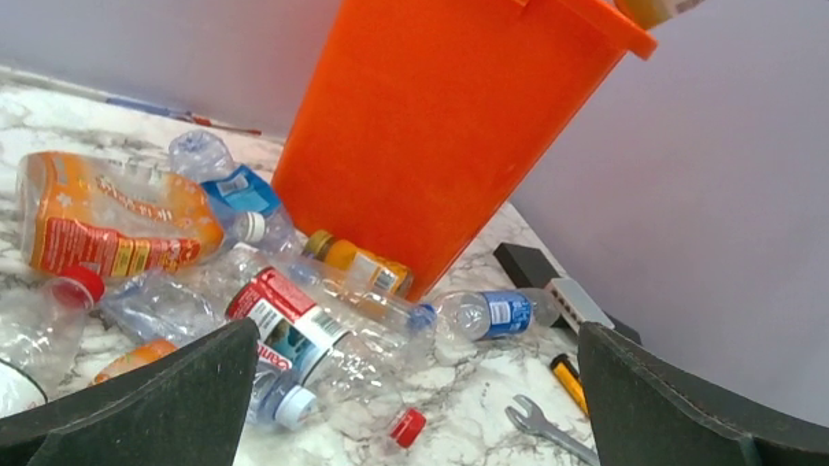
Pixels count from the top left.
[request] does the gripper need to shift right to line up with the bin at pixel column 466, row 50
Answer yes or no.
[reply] yes
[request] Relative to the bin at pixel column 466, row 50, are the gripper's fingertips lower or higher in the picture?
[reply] In the picture, the gripper's fingertips appear lower than the bin at pixel column 466, row 50.
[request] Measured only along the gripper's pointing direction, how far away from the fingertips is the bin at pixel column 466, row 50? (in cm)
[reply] The bin at pixel column 466, row 50 is 38.8 cm ahead.
